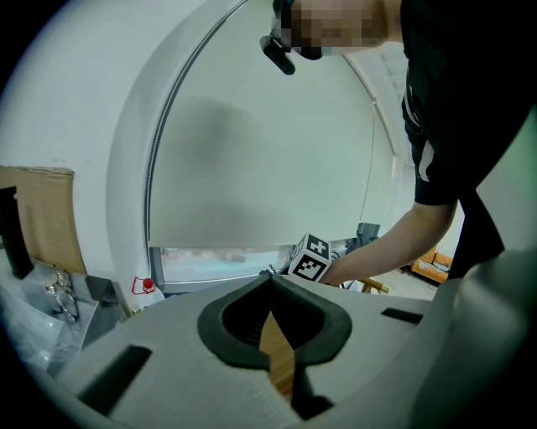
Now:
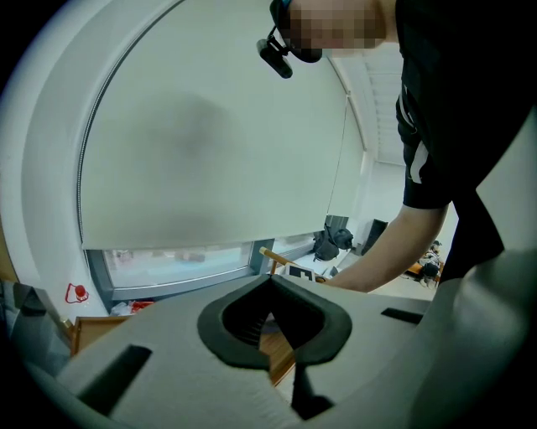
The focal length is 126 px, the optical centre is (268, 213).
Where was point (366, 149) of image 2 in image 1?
[395, 153]
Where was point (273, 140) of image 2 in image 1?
[313, 154]
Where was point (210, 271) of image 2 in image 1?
[250, 270]
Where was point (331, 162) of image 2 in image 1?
[362, 170]
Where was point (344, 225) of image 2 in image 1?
[375, 233]
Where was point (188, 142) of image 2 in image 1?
[248, 159]
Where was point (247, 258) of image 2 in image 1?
[284, 261]
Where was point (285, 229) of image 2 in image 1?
[318, 234]
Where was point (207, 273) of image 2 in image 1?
[248, 272]
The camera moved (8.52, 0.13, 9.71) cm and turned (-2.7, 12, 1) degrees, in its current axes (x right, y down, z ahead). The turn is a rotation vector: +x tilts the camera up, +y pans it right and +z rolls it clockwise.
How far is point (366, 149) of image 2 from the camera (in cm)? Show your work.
Match in image 1: (395, 153)
Lens distortion: too large to triangulate
Estimated depth ≈ 287.2 cm
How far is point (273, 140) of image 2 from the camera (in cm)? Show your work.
Match in image 1: (313, 154)
Lens distortion: too large to triangulate
Estimated depth ≈ 60.1 cm
